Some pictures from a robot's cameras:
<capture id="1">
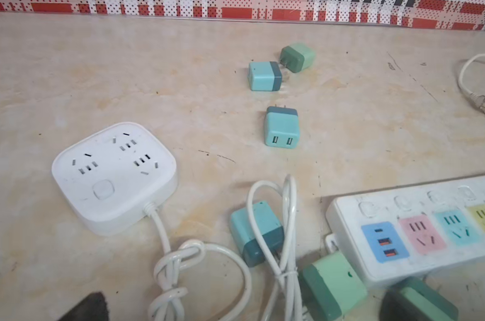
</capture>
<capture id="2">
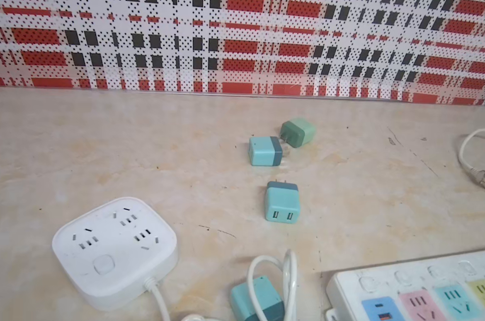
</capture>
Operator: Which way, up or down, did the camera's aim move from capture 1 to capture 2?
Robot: Up.
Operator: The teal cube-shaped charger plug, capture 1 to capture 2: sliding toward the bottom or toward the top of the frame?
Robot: Toward the bottom.
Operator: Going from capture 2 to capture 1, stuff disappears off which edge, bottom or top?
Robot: Top.
